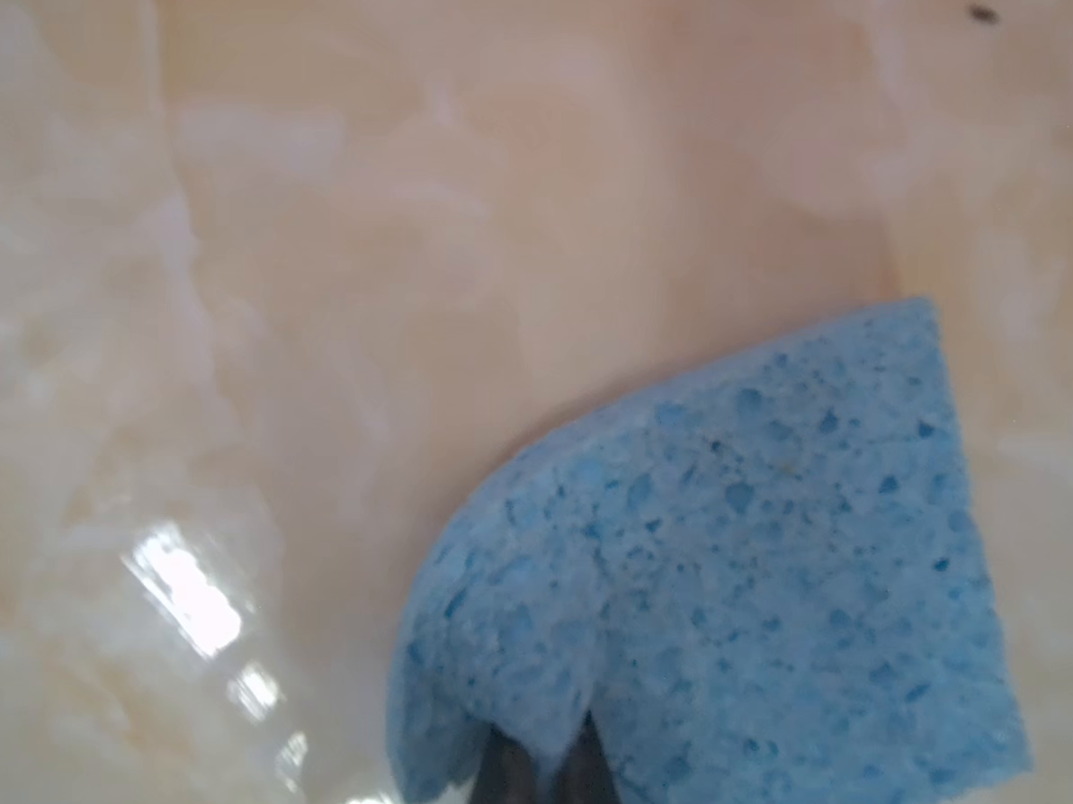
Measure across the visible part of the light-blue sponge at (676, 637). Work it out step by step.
Actual size ≈ 9.3 cm
Opposite edges: (388, 744), (976, 528)
Apparent size = √((976 - 388)² + (744 - 528)²) = 626 px
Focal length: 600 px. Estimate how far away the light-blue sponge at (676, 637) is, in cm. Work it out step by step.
Distance from the camera = focal length · actual size / apparent size = 600 · 9.3 / 626 = 8.9 cm
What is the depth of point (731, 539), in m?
0.090
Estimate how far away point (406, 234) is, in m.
0.097
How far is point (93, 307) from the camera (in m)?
0.093
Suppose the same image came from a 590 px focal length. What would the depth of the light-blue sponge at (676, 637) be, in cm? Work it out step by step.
Distance from the camera = focal length · actual size / apparent size = 590 · 9.3 / 626 = 8.8 cm
